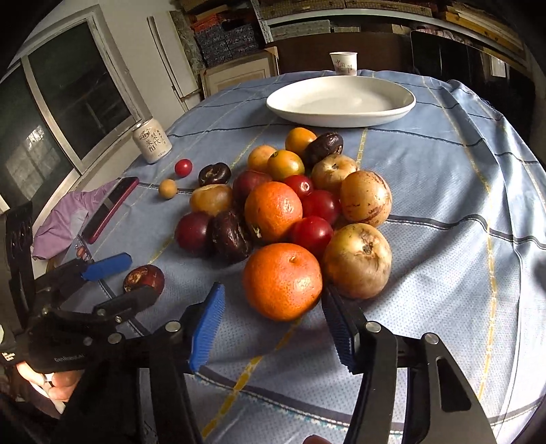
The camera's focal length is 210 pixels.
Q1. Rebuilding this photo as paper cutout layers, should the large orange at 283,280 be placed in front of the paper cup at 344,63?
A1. Yes

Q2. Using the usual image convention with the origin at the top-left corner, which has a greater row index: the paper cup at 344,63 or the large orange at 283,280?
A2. The large orange

